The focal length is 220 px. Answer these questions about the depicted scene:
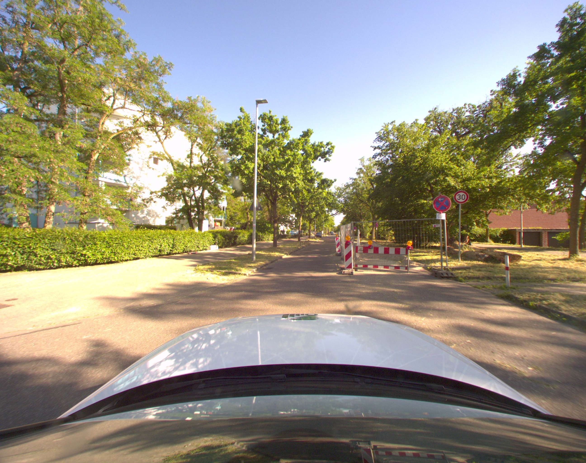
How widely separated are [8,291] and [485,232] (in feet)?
133

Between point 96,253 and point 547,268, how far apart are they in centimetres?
1793

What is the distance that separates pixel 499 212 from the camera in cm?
2839

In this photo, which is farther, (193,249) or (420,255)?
(193,249)

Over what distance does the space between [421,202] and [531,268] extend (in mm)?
6718

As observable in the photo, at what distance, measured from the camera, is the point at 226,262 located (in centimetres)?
1067

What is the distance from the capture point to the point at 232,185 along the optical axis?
693 inches

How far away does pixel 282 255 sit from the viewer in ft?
47.7

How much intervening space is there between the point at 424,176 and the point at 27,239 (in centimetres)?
1944

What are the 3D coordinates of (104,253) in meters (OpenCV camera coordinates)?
(-8.33, 1.02, 9.49)

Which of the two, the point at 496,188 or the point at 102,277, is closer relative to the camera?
the point at 102,277

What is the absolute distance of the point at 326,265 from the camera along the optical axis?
1067cm

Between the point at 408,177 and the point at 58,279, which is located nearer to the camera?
the point at 58,279

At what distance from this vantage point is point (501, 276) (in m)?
6.86

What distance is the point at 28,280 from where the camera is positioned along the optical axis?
7.08 m

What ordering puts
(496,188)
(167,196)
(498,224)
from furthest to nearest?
1. (498,224)
2. (167,196)
3. (496,188)

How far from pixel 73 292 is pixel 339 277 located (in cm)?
771

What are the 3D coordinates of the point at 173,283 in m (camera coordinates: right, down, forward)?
(-4.00, 1.69, 7.07)

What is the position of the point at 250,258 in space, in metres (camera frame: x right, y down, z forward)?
(-2.72, 1.64, 12.79)

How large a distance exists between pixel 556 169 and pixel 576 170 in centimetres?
315

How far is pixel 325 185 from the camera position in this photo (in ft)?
99.1

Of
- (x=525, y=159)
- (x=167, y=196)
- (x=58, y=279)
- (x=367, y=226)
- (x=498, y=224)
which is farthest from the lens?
(x=367, y=226)

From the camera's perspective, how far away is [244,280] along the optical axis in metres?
7.75
